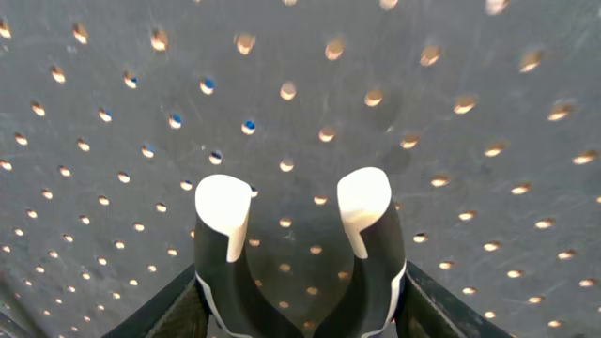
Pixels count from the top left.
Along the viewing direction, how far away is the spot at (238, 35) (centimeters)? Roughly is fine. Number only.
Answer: 9
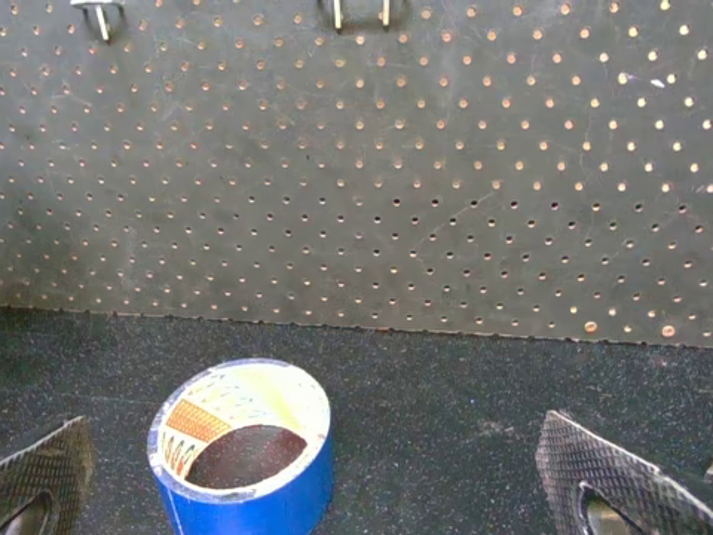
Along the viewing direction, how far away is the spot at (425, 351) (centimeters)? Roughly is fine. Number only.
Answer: 36
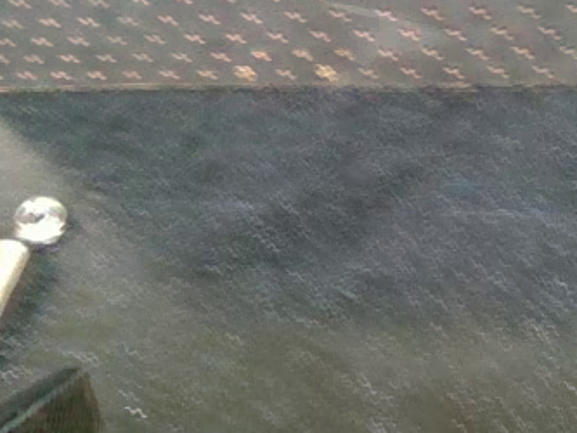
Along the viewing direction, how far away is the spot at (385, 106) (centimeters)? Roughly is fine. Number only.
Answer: 34
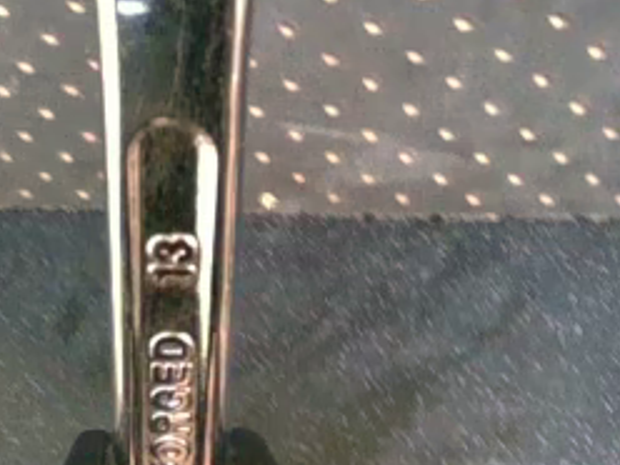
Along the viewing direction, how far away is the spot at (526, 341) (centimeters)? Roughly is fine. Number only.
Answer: 31
